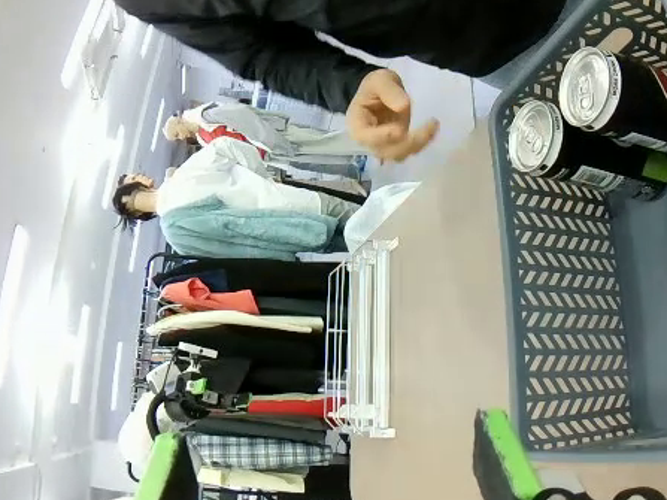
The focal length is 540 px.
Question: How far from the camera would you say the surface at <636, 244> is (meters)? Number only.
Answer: 0.468

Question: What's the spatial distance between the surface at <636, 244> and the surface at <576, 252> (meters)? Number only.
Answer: 0.062

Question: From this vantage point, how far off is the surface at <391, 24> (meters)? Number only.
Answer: 0.661

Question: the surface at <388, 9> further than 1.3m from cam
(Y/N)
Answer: N.

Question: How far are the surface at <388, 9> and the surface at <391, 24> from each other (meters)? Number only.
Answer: 0.030

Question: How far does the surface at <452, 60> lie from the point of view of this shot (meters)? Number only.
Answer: 0.741

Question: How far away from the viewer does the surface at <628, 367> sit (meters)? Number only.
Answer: 0.459

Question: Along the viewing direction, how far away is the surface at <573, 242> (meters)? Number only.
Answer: 0.487

